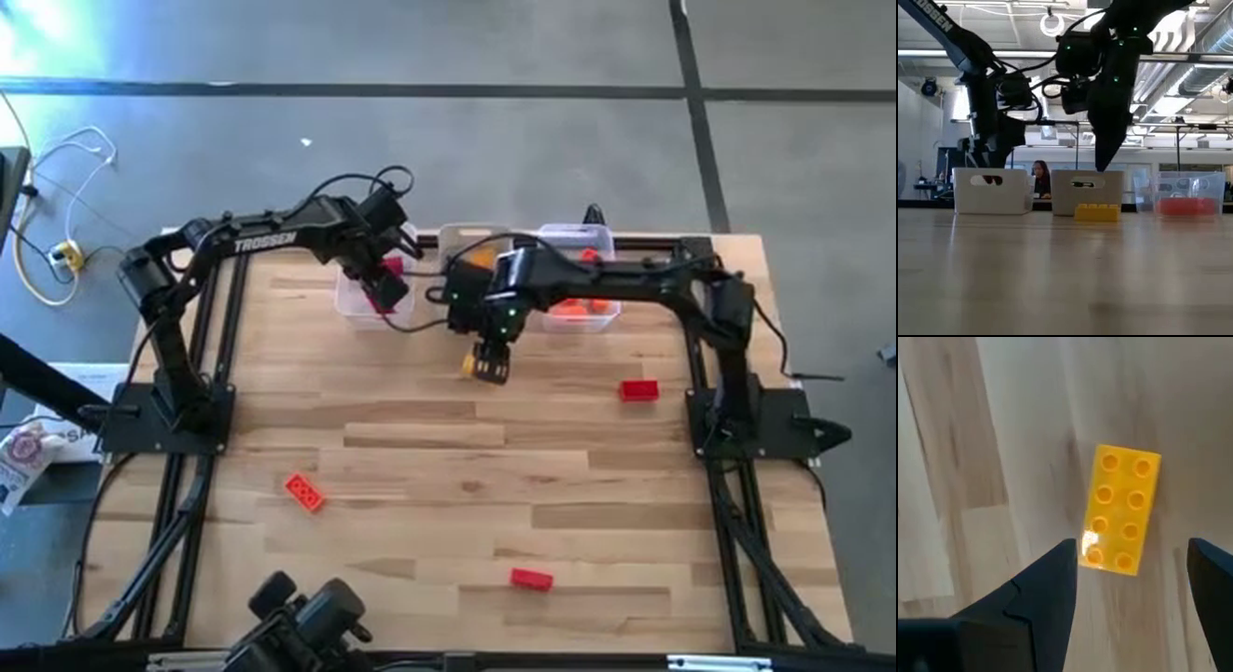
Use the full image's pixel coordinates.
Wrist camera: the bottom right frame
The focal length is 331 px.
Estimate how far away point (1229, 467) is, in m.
0.182
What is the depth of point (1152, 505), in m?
0.186
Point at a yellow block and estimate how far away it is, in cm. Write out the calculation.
Position in the image: (1120, 510)
Edges: (1109, 571), (1129, 447)
Span in pixels = sqrt((1129 - 1109)^2 + (571 - 447)^2) = 126 px
Actual span: about 6.3 cm
Depth = focal length * actual span / span in pixels = 331 * 6.3 / 126 = 16.5 cm
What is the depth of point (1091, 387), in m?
0.177
